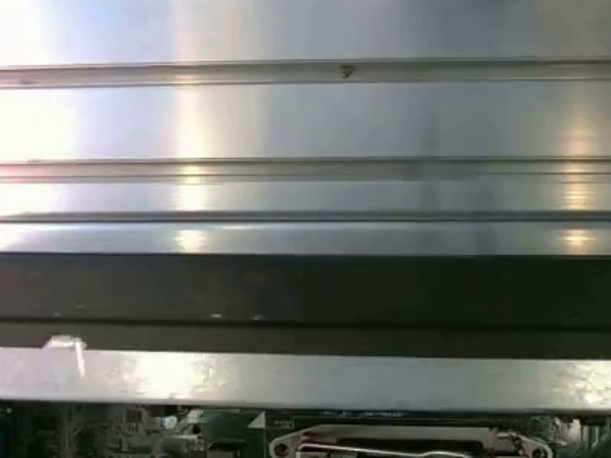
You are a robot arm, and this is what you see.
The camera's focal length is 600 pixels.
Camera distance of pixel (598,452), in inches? 8.4 inches
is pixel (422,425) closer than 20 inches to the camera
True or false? true
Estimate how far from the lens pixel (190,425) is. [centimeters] 22.5 centimeters
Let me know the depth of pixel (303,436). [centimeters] 22.0 centimeters
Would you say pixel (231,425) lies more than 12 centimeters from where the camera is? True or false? true
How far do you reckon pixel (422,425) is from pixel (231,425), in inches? 2.8 inches
